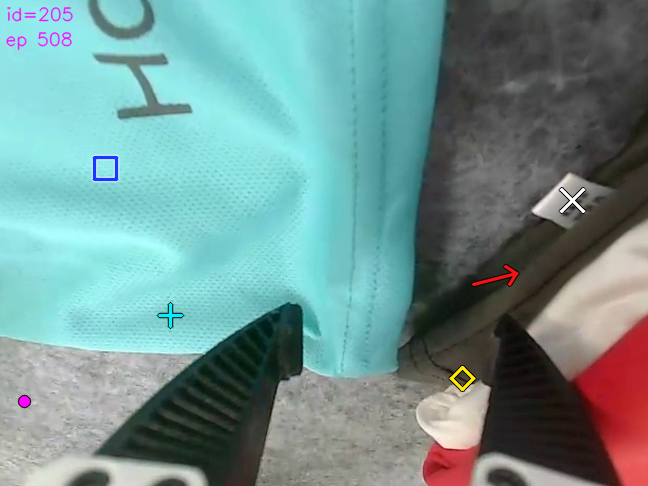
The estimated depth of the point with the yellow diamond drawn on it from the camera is 5.8 inches.
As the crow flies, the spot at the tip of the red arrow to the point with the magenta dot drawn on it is 8.8 inches.
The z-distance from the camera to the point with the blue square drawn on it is 4.8 inches.
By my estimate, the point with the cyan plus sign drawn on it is 5.8 inches from the camera.
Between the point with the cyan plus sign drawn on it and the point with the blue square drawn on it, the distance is 1.9 inches.
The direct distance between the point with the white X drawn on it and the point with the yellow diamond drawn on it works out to 2.6 inches.
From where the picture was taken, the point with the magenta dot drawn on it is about 8.7 inches away.
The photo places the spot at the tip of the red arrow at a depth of 4.9 inches.
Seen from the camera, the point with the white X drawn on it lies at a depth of 4.3 inches.
